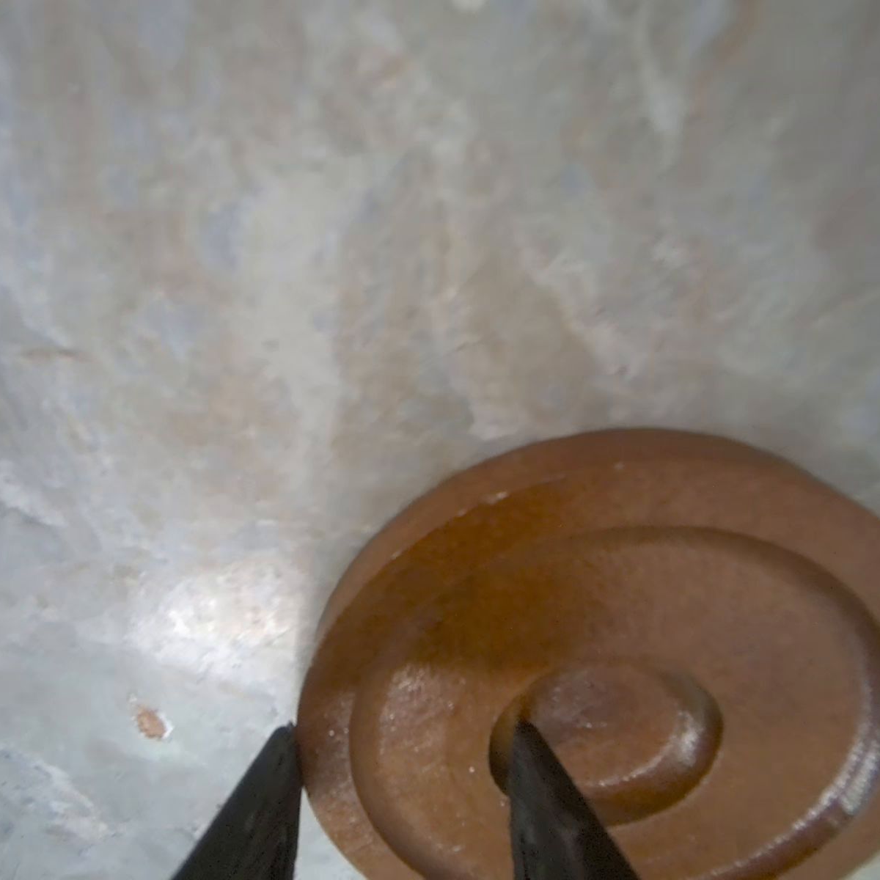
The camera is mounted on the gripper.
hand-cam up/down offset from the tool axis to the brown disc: 3.6 centimeters up.
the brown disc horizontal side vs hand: Right.
